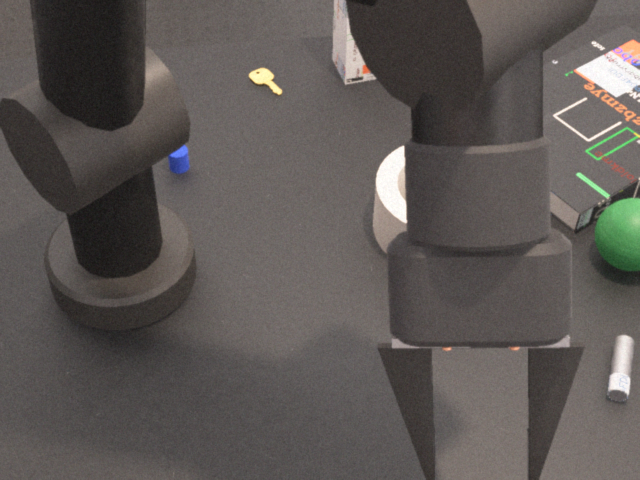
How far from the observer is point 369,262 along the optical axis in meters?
0.805

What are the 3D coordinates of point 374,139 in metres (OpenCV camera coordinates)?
(0.049, -0.090, 0.905)

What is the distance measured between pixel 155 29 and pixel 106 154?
71.57 inches

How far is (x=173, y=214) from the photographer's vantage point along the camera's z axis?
0.789m

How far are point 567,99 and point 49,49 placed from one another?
0.499 m

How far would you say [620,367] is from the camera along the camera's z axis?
72.1 centimetres

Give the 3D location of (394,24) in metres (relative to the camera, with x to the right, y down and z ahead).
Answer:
(0.035, -0.102, 0.478)

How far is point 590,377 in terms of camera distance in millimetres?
732

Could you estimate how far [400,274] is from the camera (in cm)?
51.1

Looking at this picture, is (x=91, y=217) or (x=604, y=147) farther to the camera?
(x=604, y=147)

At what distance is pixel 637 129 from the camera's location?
884 millimetres

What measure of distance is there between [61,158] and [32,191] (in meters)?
0.243

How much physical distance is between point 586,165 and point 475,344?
0.387 meters

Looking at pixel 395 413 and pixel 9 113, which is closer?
pixel 9 113

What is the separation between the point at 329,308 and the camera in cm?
77.2

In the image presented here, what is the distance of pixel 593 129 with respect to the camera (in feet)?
2.898

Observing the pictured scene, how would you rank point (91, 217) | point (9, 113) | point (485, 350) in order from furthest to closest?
point (485, 350)
point (91, 217)
point (9, 113)
